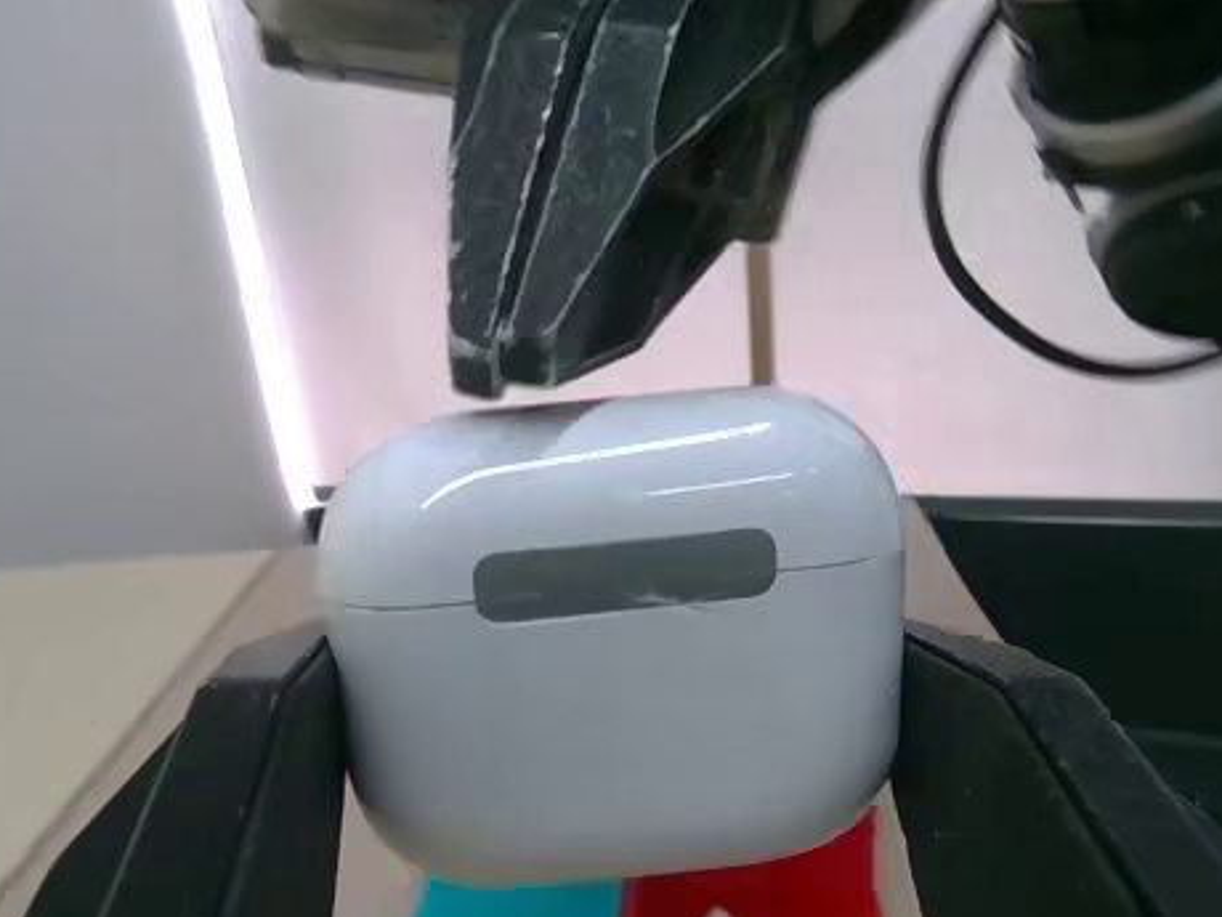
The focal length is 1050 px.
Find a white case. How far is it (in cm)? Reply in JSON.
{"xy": [617, 617], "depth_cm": 8.8}
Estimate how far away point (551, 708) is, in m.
0.090
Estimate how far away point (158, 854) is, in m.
0.065
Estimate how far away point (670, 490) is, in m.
0.086
